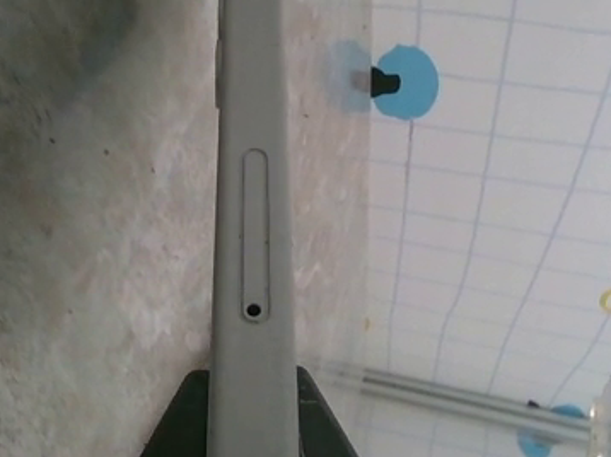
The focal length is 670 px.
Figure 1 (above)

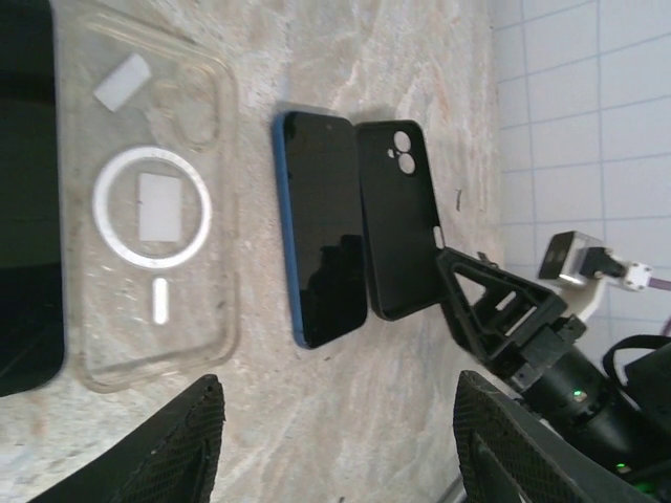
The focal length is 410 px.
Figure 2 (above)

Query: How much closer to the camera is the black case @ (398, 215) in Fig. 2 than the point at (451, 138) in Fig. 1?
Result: 12.2 inches
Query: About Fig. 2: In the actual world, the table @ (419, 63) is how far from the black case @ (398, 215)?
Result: About 6.2 inches
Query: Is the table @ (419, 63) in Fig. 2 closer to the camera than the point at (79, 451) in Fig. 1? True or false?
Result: False
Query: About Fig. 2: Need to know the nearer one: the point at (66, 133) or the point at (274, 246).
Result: The point at (66, 133)
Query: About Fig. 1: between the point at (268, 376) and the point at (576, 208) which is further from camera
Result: The point at (576, 208)
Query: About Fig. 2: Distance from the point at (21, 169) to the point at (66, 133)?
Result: About 1.0 inches
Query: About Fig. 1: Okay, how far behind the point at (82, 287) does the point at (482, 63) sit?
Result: About 16.6 inches
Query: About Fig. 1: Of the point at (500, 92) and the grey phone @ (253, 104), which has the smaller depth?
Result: The grey phone @ (253, 104)
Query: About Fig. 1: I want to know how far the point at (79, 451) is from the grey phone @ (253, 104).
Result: About 4.3 inches
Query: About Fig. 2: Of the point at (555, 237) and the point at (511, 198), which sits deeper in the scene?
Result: The point at (511, 198)
